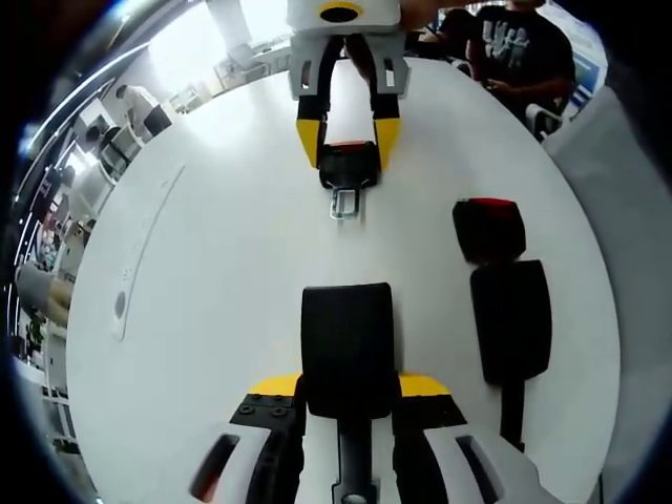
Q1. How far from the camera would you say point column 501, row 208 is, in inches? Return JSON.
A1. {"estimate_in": 4.9}

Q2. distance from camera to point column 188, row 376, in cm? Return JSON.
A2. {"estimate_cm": 13.6}

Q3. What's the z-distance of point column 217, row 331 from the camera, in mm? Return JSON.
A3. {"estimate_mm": 149}

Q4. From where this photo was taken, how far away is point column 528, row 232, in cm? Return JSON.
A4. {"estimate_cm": 14.6}

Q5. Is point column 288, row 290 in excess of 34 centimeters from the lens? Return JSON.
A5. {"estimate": false}

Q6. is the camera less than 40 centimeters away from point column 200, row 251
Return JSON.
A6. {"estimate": true}

